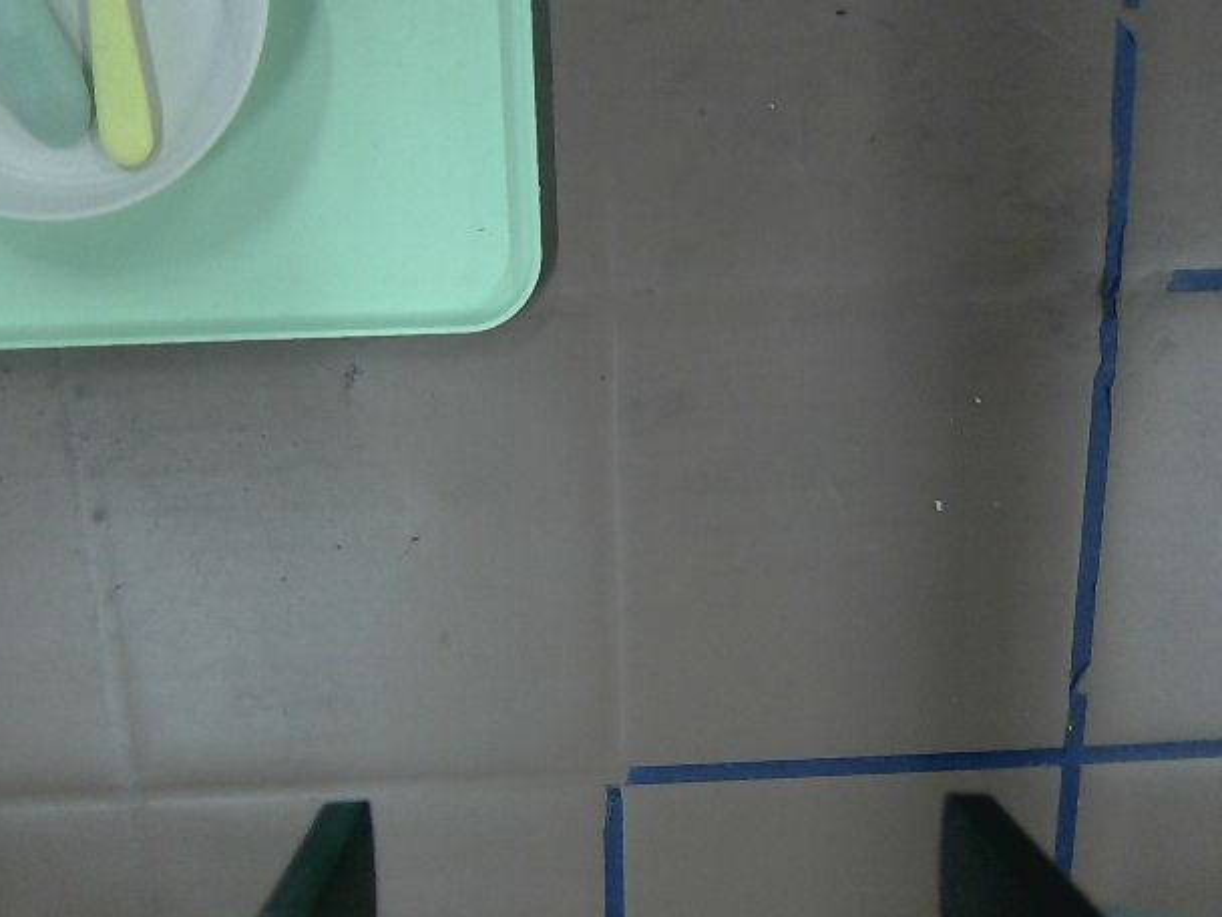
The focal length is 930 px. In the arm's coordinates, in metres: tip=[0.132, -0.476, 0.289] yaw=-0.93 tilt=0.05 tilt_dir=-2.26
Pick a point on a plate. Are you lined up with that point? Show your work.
Plate: pixel (201, 41)
Spot straight below the gripper: (602, 519)
Offset right in the picture: about -0.166 m
Offset up in the picture: about 0.214 m
Picture right, in the arm's axes = (cos(yaw), sin(yaw)) = (cos(-0.93), sin(-0.93)) = (0.598, -0.802)
Picture up, in the arm's axes = (-sin(yaw), cos(yaw)) = (0.802, 0.598)
Move = offset right * picture right + offset up * picture up = -0.166 * (0.598, -0.802) + 0.214 * (0.802, 0.598) = (0.072, 0.261) m
Target = tip + move = (0.132, -0.476) + (0.072, 0.261) = (0.204, -0.215) m
Length of the move = sqrt(0.072^2 + 0.261^2) = 0.271 m
Lined up (within 0.02 m)? 0.271 >= 0.02, so no
